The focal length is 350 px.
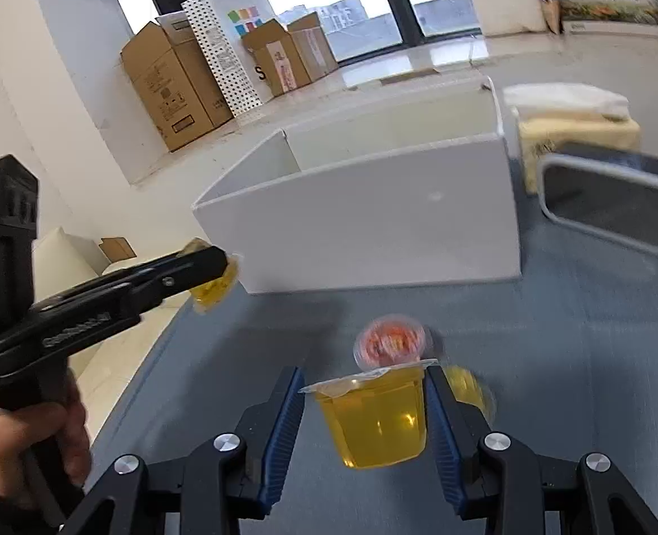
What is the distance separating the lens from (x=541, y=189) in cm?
26.6

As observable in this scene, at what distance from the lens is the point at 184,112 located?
861mm

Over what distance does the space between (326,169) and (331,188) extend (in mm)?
15

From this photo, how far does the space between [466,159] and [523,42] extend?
19.25 inches

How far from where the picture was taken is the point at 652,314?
0.529ft

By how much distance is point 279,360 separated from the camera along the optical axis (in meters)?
0.286

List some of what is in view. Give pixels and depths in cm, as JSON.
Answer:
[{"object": "red jelly cup", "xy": [392, 343], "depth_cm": 21.6}]

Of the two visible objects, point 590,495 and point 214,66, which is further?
point 214,66

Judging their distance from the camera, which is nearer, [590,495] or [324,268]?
[590,495]

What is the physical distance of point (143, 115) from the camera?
35.02 inches

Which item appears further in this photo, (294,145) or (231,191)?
(294,145)

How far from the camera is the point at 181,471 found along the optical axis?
67mm

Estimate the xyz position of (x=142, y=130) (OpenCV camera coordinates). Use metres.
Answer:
(-0.577, -0.424, 0.894)

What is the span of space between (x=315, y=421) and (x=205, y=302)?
0.110 metres

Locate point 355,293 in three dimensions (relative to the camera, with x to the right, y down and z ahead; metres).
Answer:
(0.024, 0.024, 0.313)

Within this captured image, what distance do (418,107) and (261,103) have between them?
0.624m

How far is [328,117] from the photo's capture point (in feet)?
1.383

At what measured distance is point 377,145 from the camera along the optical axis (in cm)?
42.3
